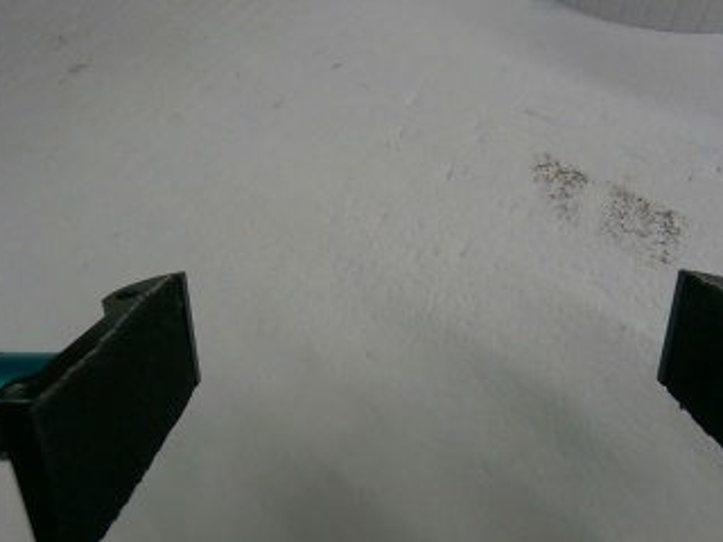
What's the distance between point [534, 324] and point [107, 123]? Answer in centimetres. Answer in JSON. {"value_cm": 18.9}
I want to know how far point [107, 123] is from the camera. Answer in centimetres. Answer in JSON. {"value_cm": 21.0}
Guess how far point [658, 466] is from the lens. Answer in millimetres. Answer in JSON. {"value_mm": 112}
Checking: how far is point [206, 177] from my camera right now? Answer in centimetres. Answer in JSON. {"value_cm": 18.4}
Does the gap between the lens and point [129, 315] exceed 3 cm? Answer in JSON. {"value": true}
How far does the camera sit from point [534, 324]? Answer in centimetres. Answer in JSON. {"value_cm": 13.5}
